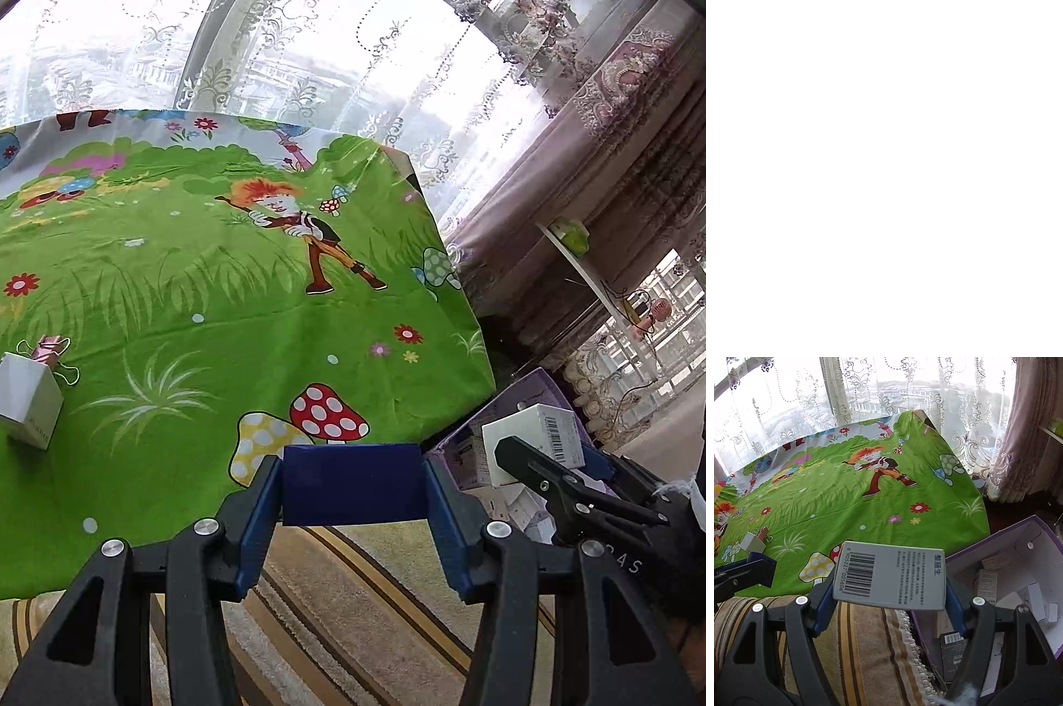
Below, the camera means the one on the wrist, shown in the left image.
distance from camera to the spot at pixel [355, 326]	0.33 m
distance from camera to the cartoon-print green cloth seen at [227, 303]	0.28 m
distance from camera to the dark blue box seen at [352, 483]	0.10 m
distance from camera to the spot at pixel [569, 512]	0.10 m
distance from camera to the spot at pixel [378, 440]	0.26 m
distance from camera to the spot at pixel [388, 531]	0.16 m
